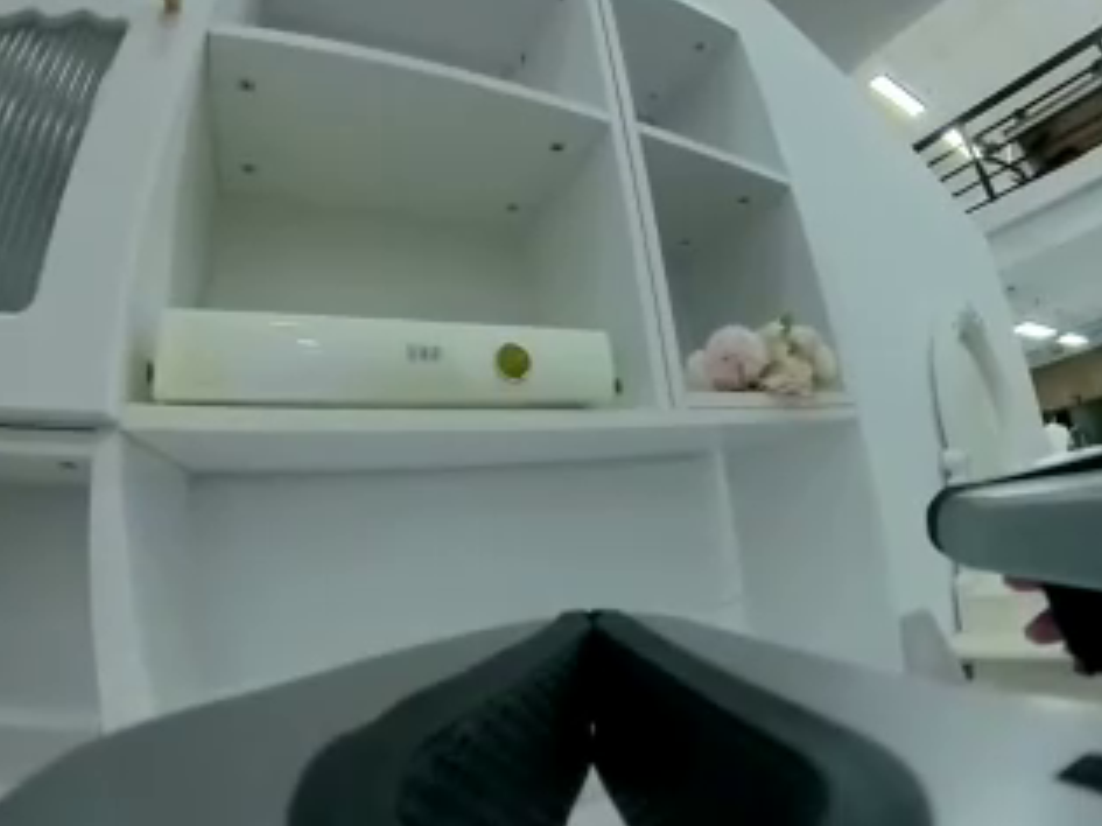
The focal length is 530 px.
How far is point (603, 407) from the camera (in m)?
0.421
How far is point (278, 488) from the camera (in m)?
0.473
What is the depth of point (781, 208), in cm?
66.3
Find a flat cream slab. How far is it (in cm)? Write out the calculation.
Pixel: (386, 362)
Endpoints: (383, 406), (385, 318)
Size in pixels = sqrt((385 - 383)^2 + (406 - 318)^2) = 88 px
Real size: about 5.8 cm
Depth = focal length * real size / size in pixels = 530 * 5.8 / 88 = 34.9 cm
